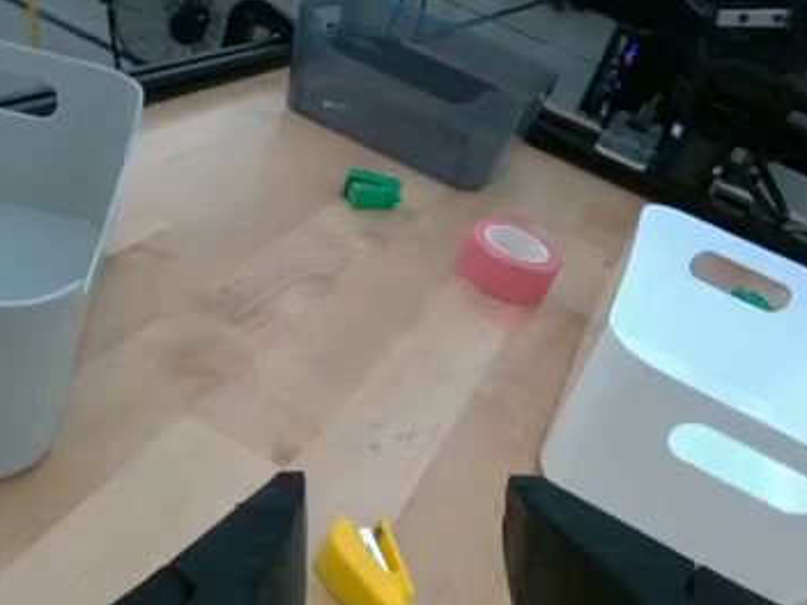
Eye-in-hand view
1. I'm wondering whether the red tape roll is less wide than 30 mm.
no
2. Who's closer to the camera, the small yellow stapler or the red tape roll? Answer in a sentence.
Depth-wise, of the small yellow stapler and the red tape roll, the nearer is the small yellow stapler.
